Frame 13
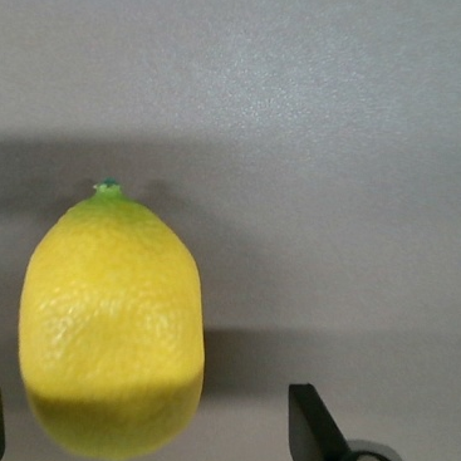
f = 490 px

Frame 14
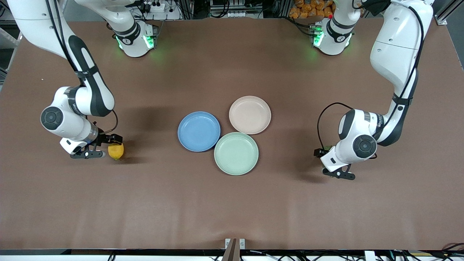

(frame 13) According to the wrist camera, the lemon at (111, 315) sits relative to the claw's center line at 34 mm up.
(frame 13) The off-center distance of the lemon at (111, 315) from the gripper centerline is 9 mm left.
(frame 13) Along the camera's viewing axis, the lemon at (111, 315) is 139 mm out.
